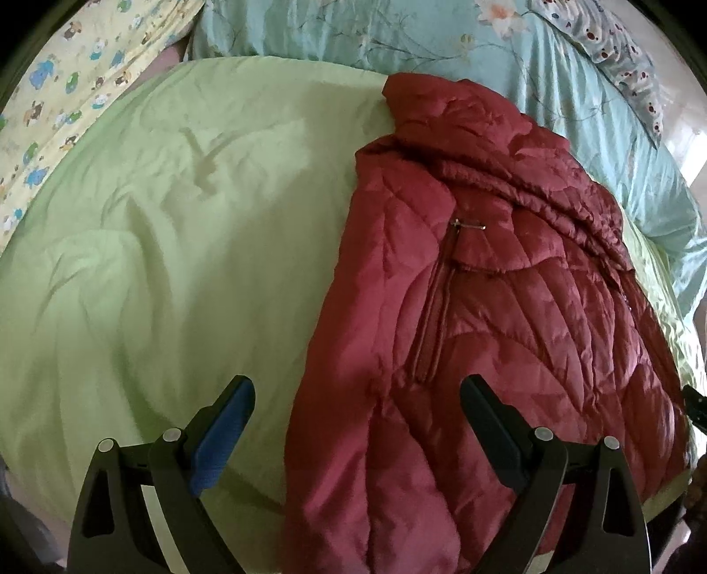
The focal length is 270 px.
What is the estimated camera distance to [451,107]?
262 mm

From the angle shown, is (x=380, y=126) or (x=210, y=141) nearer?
(x=210, y=141)

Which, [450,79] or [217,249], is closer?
[217,249]

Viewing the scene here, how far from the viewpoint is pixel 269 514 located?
0.350ft

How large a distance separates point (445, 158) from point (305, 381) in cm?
23.2

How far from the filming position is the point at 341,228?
20.6 cm

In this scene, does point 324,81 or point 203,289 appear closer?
point 203,289

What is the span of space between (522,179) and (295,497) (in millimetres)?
317

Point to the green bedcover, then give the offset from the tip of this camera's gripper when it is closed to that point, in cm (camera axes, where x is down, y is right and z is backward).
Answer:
(155, 265), offset (-5.2, -13.7, -2.4)

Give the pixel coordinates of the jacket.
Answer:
(464, 318)

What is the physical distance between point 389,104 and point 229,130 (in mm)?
209

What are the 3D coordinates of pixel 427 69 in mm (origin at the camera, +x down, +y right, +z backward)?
(-439, 144, -404)

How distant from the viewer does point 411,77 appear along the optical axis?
0.291m

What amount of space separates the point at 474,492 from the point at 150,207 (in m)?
0.310

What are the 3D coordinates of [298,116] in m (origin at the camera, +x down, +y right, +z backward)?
(-0.208, -0.066, -0.280)

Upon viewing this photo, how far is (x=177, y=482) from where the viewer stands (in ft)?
0.148

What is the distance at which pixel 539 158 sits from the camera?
257 millimetres

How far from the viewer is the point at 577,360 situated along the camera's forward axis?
171 mm

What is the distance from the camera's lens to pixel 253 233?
186mm
